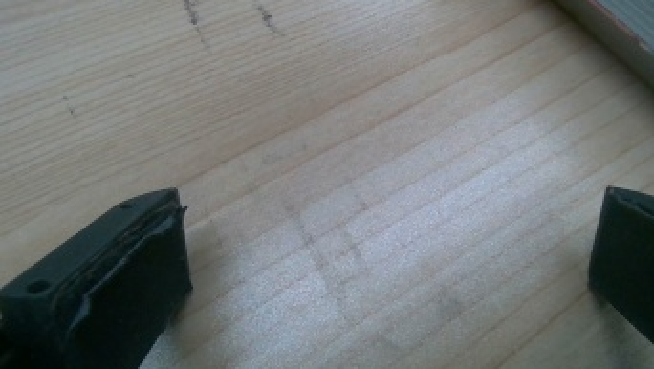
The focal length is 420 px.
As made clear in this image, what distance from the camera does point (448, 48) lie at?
0.412 feet

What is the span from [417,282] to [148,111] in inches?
3.47

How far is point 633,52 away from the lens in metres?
0.109

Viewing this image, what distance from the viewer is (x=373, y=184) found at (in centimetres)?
10.7

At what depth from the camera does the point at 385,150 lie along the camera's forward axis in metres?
0.112

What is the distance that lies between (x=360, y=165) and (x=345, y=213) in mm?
14

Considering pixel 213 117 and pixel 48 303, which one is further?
pixel 213 117

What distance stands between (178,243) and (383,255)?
0.152ft

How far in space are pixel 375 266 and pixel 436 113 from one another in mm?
47

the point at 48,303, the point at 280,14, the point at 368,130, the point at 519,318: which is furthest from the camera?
the point at 280,14

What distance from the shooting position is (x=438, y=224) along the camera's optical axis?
0.102 m

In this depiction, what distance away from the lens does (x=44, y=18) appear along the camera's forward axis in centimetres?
13.9

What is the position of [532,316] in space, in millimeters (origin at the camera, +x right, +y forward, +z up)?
(46, 92, -30)

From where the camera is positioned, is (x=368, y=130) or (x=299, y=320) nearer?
(x=299, y=320)

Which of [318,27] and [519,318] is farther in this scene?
[318,27]

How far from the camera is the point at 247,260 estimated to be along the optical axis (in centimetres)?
10.1

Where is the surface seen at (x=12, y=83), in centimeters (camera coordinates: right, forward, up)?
(-9.5, 12.8, 3.1)

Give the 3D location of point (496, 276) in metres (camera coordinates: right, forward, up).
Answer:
(0.040, 0.096, -0.022)

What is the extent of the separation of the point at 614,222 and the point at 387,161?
0.053 meters

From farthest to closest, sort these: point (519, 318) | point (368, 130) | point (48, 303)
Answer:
point (368, 130) → point (519, 318) → point (48, 303)

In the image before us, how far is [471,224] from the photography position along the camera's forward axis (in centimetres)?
10.2

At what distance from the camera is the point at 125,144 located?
117mm
